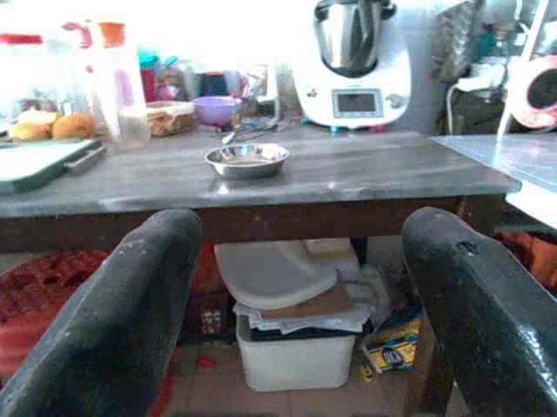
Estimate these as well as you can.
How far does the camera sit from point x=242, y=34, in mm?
It's about 1053 mm away.
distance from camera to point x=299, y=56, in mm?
Maybe 901 mm.
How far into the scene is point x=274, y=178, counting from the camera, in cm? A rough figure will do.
The camera is 55 cm from point x=274, y=178.
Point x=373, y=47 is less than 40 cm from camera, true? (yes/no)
No
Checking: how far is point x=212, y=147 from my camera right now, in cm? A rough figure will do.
It's roughly 75 cm from the lens.
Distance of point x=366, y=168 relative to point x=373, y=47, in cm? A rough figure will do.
approx 44 cm
